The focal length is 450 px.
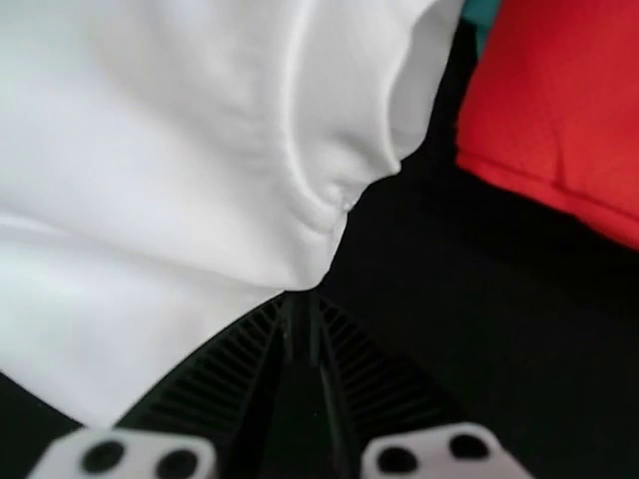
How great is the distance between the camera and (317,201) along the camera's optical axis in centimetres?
13.1

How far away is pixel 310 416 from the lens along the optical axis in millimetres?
176

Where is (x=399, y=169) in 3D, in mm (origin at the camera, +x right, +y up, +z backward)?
(25, 19, -131)

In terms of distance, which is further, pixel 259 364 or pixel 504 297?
pixel 504 297

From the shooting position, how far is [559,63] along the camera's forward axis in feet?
0.275

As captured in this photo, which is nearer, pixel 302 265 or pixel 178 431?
pixel 178 431

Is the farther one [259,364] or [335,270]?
[335,270]

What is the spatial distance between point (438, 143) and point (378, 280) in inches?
1.91

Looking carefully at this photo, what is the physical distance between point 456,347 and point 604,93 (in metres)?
0.102

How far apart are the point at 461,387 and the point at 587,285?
56 mm

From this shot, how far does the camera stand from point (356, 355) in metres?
0.103

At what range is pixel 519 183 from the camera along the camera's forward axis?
0.092 m

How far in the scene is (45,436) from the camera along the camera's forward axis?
18.9 centimetres

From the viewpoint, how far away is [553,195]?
0.090m

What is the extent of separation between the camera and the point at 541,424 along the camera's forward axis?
6.85 inches

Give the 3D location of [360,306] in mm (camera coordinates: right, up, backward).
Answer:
(16, -25, -154)

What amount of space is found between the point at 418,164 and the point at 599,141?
2.05 inches

